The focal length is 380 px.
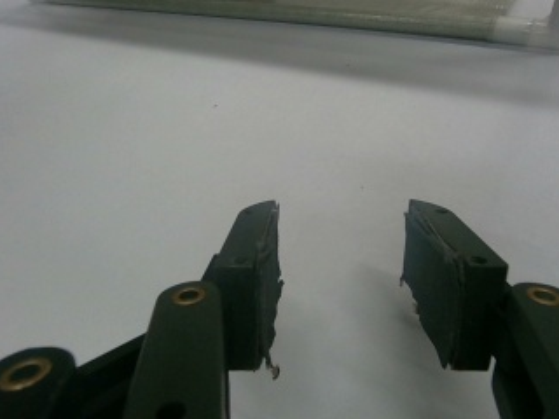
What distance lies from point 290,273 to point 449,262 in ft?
0.239

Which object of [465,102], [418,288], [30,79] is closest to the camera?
[418,288]

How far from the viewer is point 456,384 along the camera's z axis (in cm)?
10.1

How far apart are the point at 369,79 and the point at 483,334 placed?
5.96 inches

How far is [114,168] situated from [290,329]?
13.2 cm

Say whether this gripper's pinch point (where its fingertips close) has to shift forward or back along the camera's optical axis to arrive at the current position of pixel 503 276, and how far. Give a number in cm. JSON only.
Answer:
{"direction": "back", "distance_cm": 4.6}

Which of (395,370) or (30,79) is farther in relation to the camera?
(30,79)

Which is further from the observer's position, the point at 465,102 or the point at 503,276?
the point at 465,102

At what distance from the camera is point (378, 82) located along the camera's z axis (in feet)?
0.614

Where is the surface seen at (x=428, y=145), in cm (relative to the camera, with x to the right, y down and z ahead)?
(6.3, -2.7, 15.4)

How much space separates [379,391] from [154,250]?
103 mm

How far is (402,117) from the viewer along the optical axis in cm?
16.8

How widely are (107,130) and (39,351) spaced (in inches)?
7.44

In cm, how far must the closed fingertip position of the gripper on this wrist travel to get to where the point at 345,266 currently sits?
2.6

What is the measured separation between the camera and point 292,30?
9.43 inches

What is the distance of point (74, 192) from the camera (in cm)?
19.8

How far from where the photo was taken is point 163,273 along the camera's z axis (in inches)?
6.00

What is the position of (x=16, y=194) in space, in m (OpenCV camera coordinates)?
(-0.137, -0.008, 0.210)

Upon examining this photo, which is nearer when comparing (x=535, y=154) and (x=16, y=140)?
(x=535, y=154)

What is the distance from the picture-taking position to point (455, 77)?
174 mm

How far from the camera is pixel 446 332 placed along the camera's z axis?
74 millimetres

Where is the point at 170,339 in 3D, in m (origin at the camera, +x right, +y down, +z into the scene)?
(-0.016, 0.020, 0.059)

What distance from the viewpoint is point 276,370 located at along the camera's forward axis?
11.7 cm

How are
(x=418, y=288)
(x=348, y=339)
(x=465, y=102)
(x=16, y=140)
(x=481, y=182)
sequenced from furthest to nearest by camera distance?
1. (x=16, y=140)
2. (x=465, y=102)
3. (x=481, y=182)
4. (x=348, y=339)
5. (x=418, y=288)

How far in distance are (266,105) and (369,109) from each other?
5.5 cm

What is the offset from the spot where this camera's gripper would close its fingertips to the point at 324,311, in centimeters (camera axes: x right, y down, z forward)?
(-0.3, 2.7, 1.3)

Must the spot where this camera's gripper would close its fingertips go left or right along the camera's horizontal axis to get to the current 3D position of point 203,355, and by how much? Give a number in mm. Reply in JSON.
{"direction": "left", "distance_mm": 29}
